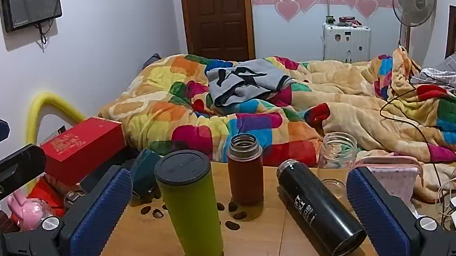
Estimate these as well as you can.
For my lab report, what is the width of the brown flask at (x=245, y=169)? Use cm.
Just about 5.9 centimetres.
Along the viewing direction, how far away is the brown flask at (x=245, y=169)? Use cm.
Around 41.4 centimetres.
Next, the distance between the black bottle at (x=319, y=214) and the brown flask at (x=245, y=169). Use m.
Close to 0.144 metres.
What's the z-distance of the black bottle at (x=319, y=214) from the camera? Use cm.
It's 34.6 centimetres away.
